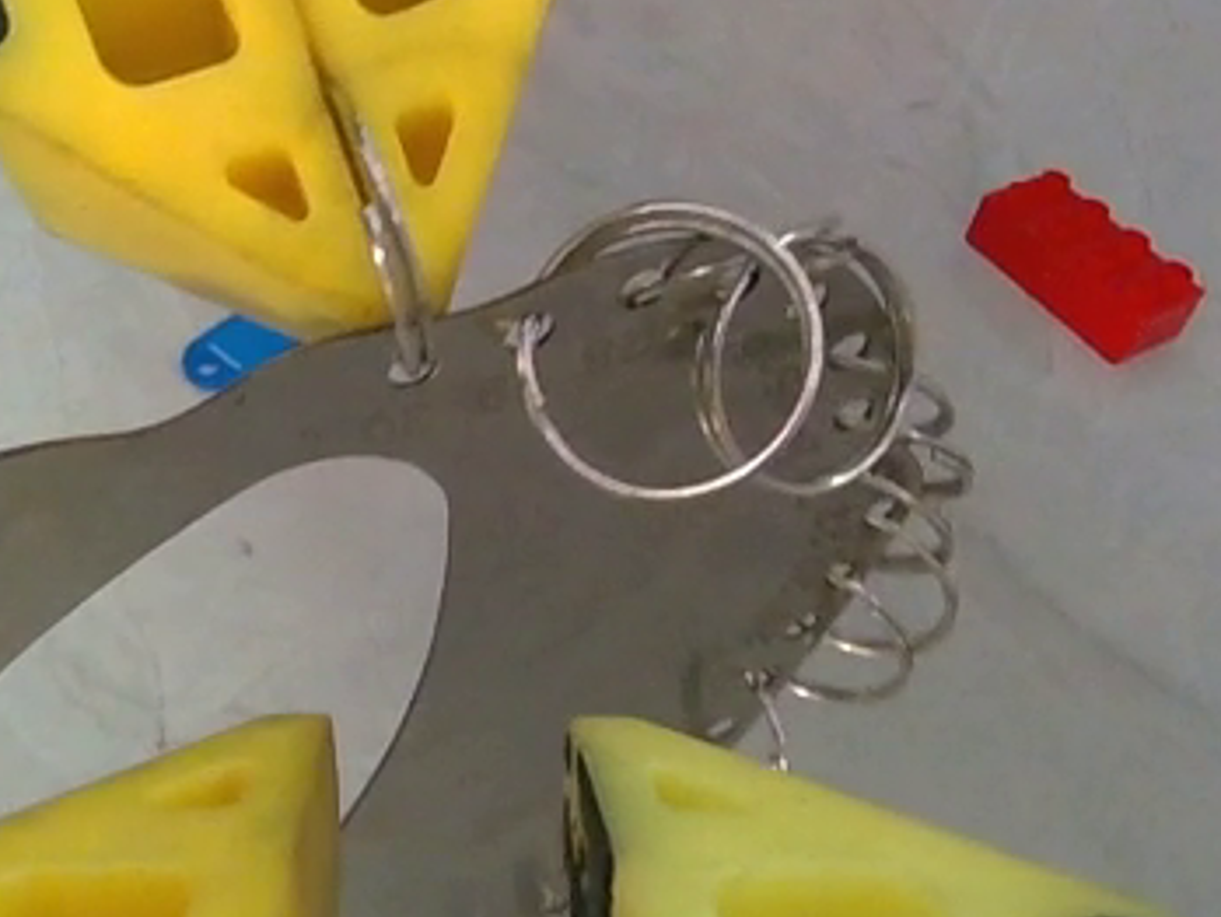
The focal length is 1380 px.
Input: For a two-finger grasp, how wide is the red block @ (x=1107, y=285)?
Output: That'd be about 3.3 cm.
